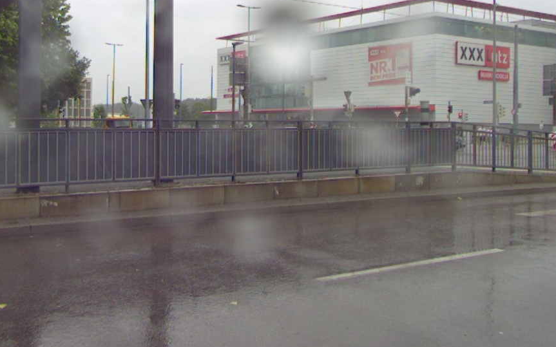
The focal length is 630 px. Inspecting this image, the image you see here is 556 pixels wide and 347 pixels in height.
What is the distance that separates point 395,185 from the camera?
12.5 m

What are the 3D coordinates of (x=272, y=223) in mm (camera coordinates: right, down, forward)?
(-123, 764, 10387)

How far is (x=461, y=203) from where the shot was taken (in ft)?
45.9

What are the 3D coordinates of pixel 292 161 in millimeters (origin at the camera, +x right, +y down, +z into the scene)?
(217, -205, 10992)

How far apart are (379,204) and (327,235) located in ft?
3.41

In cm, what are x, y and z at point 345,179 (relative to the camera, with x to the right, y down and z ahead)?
(113, 9, 1166)

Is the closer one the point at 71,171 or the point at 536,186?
the point at 71,171

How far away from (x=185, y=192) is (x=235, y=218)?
82 cm

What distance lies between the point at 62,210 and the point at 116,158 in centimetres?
117

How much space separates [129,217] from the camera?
324 inches

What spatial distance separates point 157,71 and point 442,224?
7.25m

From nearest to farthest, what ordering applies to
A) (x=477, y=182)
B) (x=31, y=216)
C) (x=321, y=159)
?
1. (x=31, y=216)
2. (x=321, y=159)
3. (x=477, y=182)

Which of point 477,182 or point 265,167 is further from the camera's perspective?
point 477,182

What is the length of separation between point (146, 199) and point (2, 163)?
2163 millimetres

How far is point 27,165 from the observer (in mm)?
7796

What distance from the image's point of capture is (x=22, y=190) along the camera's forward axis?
25.2 feet

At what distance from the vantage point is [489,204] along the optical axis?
14.7 meters

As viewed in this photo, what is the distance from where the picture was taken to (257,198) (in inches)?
398

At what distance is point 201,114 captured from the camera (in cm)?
966

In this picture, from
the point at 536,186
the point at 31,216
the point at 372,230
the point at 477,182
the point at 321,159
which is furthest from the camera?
the point at 536,186

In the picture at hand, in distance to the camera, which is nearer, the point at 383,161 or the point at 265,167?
the point at 265,167

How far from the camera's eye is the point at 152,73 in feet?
31.1

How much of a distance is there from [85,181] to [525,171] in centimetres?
1080
